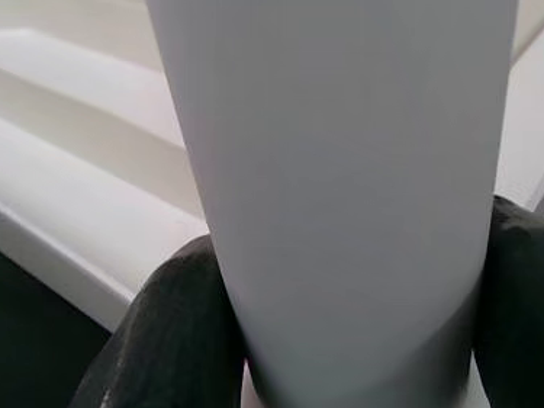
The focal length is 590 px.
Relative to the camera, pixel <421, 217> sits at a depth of 61mm.
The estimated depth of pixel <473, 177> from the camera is 63mm.
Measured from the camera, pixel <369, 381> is 72mm away.
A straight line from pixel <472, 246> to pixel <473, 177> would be 9mm long.
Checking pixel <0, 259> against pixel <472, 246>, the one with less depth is pixel <472, 246>.
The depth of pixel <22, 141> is 215mm.
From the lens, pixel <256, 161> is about 61mm away.
